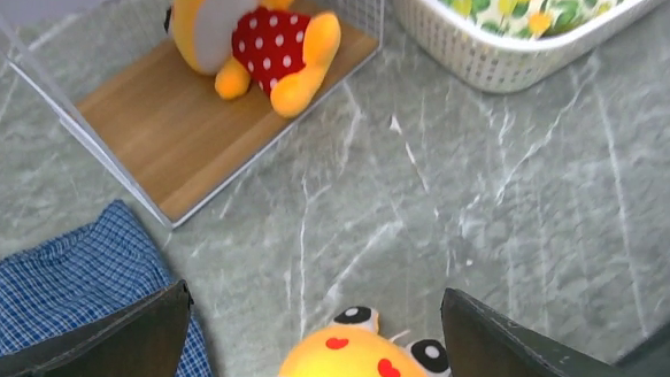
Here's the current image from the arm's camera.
How far laterally do the gripper fingers have to travel to be aligned with the wooden board seen at (182, 139)?
5.8 in left
In gripper-forward terms, how far away is the wooden board seen at (182, 139) from the tips?
approximately 11.0 in
